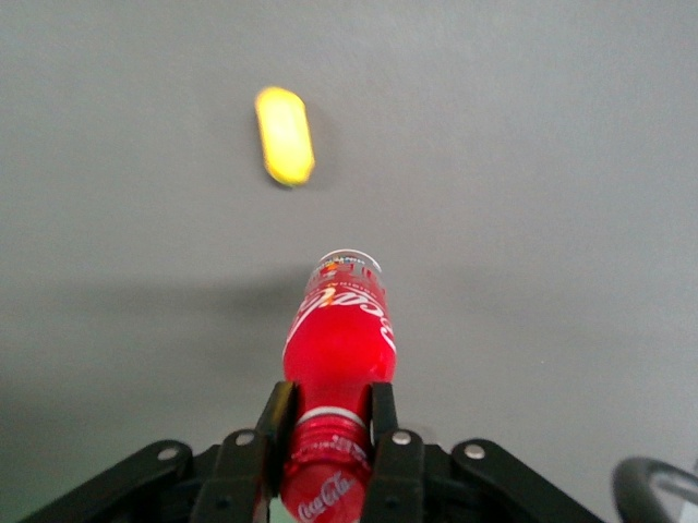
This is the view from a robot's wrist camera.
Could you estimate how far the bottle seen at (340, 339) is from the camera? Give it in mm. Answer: 157
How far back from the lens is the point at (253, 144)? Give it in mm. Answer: 401
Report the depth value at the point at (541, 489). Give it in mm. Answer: 87
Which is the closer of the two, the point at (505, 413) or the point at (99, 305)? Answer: point at (99, 305)
